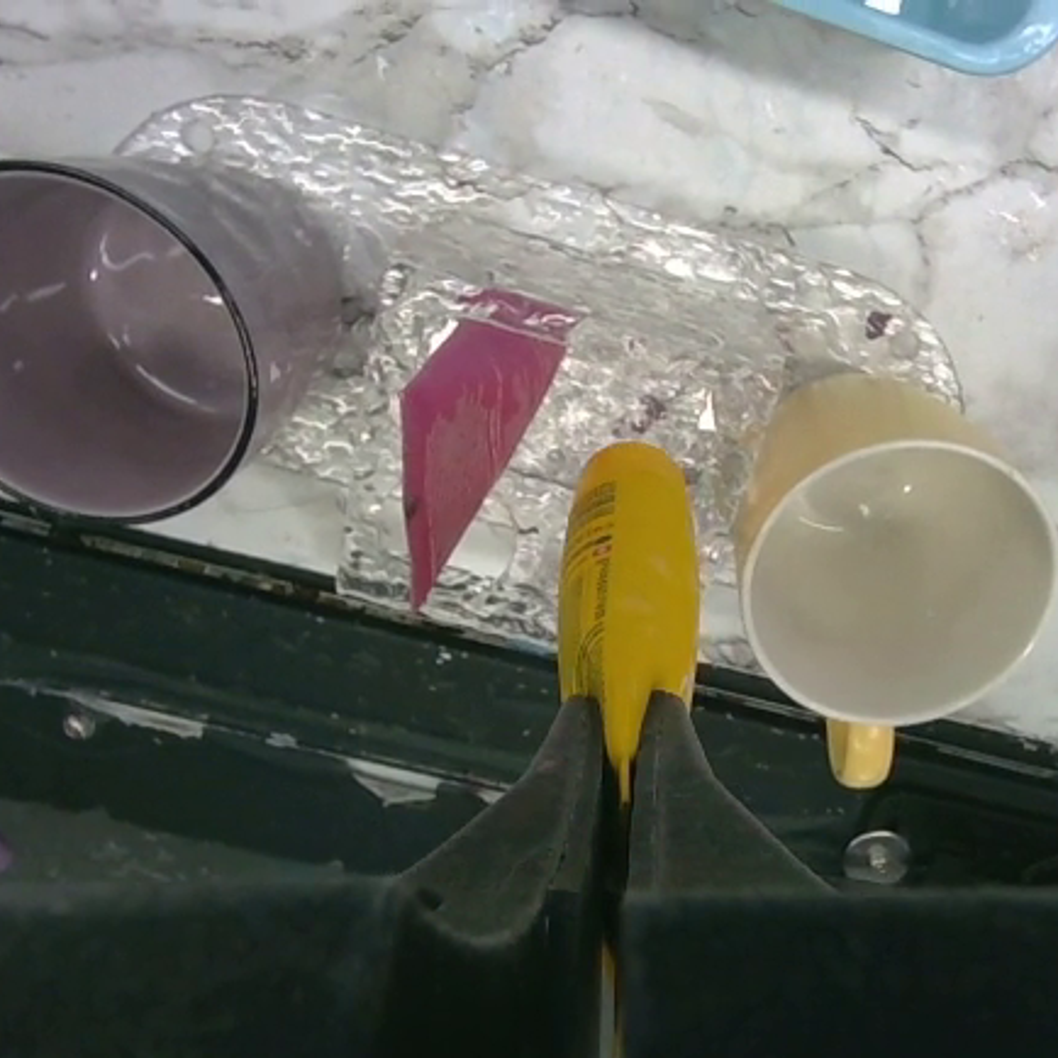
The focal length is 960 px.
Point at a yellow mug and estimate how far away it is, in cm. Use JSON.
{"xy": [895, 547], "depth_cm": 32.1}
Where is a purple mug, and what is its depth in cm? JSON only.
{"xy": [110, 327], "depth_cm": 30.1}
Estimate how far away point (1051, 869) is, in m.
0.399
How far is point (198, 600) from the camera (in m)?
0.365
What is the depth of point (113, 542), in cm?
35.6
